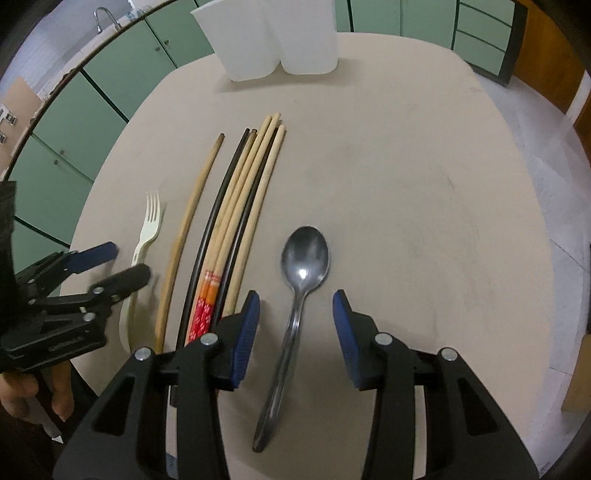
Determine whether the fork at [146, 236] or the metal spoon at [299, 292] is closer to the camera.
The metal spoon

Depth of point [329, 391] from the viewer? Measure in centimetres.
11 cm

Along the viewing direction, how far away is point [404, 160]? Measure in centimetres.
15 cm

